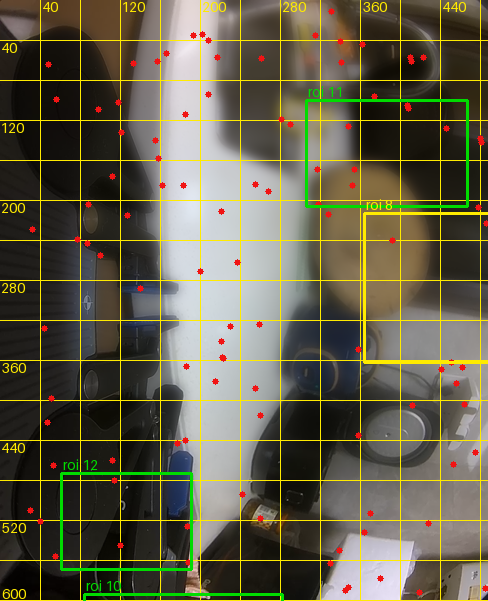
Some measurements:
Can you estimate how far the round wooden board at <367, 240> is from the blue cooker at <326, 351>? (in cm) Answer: 30.3
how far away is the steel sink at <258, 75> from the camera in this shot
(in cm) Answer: 57.6
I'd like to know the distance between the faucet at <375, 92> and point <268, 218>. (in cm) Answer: 43.7
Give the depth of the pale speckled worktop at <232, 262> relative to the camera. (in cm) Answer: 38.8
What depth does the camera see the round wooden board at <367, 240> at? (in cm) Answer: 64.7
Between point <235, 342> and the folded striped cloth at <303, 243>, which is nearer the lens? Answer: point <235, 342>
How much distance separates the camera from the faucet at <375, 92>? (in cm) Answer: 46.8
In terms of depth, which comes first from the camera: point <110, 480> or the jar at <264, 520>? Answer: point <110, 480>
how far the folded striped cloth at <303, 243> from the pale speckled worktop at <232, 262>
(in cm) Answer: 31.8
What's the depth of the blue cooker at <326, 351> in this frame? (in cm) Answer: 57.3
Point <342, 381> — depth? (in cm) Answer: 57.3
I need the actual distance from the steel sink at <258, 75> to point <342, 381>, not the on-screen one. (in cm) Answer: 80.0
